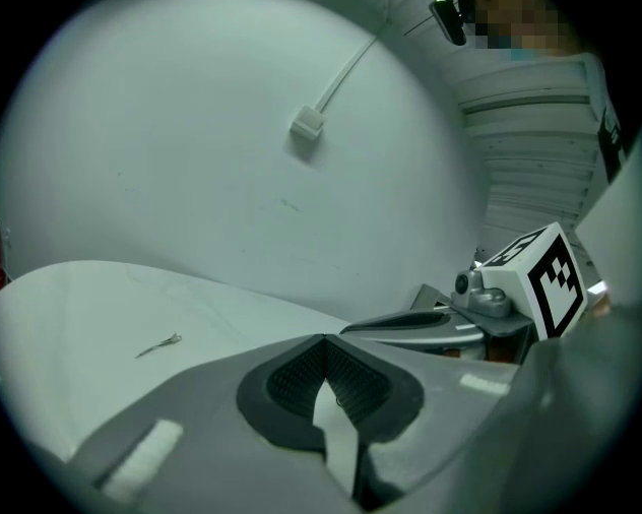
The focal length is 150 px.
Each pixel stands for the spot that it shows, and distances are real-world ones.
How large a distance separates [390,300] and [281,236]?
67.5cm

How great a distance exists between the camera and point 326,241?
54.7cm

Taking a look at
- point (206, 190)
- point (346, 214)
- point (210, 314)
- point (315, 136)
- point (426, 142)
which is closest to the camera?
point (210, 314)

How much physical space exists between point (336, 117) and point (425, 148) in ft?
1.749

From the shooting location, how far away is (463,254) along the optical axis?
1119mm

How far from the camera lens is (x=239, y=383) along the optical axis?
0.045 meters

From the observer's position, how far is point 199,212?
14.45 inches

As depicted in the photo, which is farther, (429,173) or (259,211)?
(429,173)

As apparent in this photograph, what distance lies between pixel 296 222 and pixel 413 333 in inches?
17.95

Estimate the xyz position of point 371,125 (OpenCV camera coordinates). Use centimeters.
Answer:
(19.7, -51.9, 48.1)

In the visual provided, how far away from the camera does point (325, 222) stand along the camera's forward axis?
1.728ft

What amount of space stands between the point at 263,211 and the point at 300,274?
0.809 ft

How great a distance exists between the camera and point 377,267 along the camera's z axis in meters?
0.682

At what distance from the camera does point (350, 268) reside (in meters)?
0.623

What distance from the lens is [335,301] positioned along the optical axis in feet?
2.091

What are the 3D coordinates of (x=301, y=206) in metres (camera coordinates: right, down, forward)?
(-0.064, -0.163, 0.479)

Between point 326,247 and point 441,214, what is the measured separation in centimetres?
81.1

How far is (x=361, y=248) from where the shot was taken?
61.6 cm

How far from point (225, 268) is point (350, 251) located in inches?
17.90

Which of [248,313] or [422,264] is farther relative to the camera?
[422,264]

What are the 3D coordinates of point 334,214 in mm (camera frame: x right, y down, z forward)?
(48, -150, 531)

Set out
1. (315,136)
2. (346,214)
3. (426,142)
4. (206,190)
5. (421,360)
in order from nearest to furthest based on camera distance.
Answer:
(421,360), (206,190), (315,136), (346,214), (426,142)

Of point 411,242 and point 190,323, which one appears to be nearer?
point 190,323
